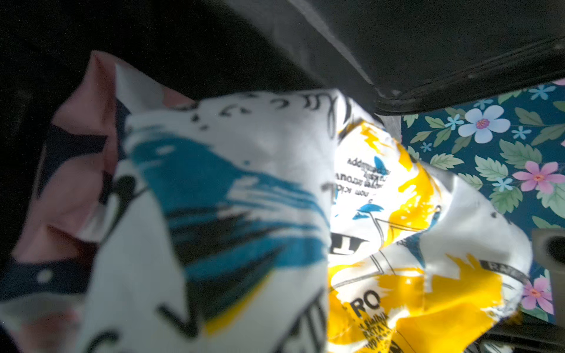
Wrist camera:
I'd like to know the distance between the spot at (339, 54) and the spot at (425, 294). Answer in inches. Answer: 8.4
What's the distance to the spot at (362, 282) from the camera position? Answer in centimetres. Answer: 14.8
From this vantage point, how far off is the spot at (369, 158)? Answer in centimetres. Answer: 9.0
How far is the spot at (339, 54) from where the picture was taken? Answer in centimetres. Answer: 20.6
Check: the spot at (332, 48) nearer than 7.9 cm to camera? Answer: no
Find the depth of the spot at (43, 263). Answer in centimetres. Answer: 7.5
